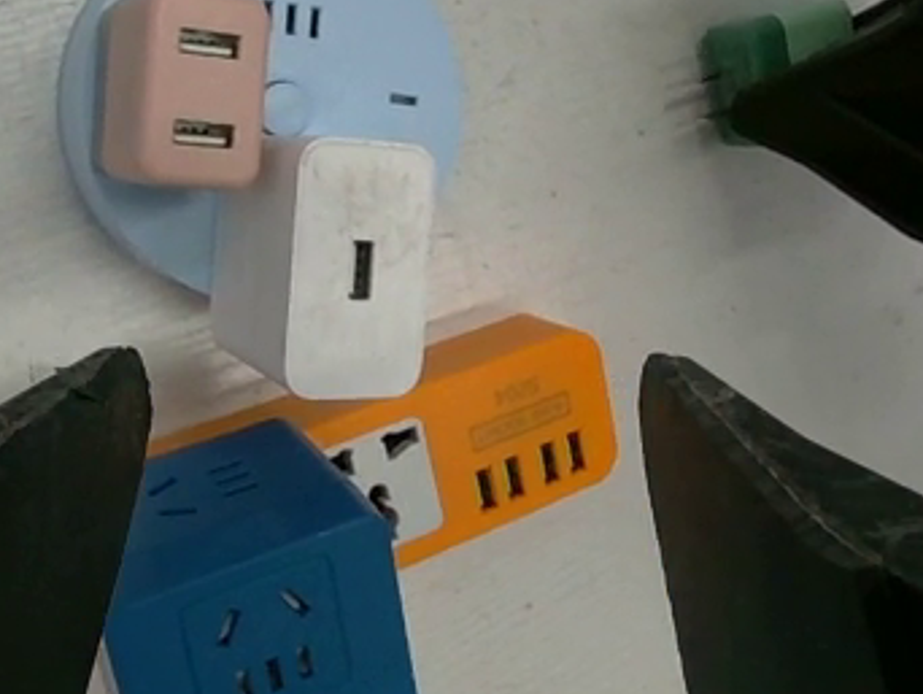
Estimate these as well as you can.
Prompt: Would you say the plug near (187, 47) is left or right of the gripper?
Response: Left

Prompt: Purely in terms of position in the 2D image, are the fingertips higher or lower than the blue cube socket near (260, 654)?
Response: Higher

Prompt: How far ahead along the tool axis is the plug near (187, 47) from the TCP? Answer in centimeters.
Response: Approx. 8.4cm

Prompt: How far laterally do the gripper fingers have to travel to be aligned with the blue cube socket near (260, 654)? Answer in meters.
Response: Left 0.028m

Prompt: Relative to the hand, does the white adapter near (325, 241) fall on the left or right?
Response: Left

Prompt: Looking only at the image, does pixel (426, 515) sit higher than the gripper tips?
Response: No

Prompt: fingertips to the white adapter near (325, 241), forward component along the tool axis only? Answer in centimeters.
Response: Approx. 5.8cm

